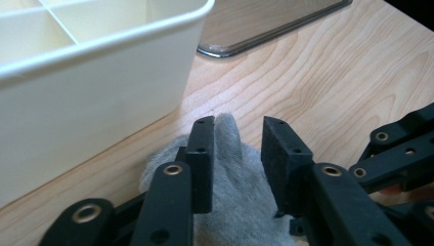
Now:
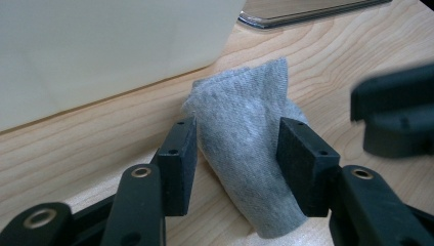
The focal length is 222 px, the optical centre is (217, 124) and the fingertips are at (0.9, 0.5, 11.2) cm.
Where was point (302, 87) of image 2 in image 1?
[273, 114]
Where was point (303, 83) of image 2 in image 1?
[274, 109]
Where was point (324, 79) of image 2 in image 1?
[295, 100]
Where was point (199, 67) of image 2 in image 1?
[162, 115]
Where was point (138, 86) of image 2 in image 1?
[97, 153]
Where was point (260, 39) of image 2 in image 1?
[224, 69]
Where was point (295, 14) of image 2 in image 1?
[257, 36]
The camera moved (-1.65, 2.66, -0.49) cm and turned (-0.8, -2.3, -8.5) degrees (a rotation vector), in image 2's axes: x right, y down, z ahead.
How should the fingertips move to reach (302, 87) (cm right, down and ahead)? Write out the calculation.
Match in image 1: (273, 114)
Lens distortion: small
Without the rotation = (273, 114) rotated by (0.8, 2.3, 8.5) degrees = (284, 120)
Shift in y = 120 − 87 = 33 px
Pixels from centre = 120 − 124 = -4 px
Depth = (focal length × move down − pixels from centre × move ahead) / shift = (222 × 2.66 − (-4) × (-0.49)) / 33 = (590.52 − 1.96) / 33 = 588.56 / 33 = 17.8 cm
Right of the camera = (x − centre x) × depth / focal length = (302 − 217) × 17.8 / 222 = 6.8 cm
Down from the camera = (y − centre y) × depth / focal length = (87 − 124) × 17.8 / 222 = -3.0 cm
From the fingertips = (right, down, depth) − fingertips = (6.8, -3.0, 17.8) − (0.9, 0.5, 11.2) = (5.9, -3.5, 6.6) cm
Would closing now pinch that exact spot? no
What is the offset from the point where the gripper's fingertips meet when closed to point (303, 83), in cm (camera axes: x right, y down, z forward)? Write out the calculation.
Match in image 1: (274, 109)
Lens distortion: small
Without the rotation = (274, 109) rotated by (0.8, 2.3, 8.5) degrees = (285, 115)
Shift in y = 115 − 83 = 32 px
Pixels from centre = 115 − 124 = -9 px
Depth = (focal length × move down − pixels from centre × move ahead) / shift = (222 × 2.66 − (-9) × (-0.49)) / 32 = (590.52 − 4.41) / 32 = 586.11 / 32 = 18.3 cm
Right of the camera = (x − centre x) × depth / focal length = (303 − 217) × 18.3 / 222 = 7.1 cm
Down from the camera = (y − centre y) × depth / focal length = (83 − 124) × 18.3 / 222 = -3.4 cm
From the fingertips = (right, down, depth) − fingertips = (7.1, -3.4, 18.3) − (0.9, 0.5, 11.2) = (6.2, -3.9, 7.1) cm
Would closing now pinch that exact spot? no
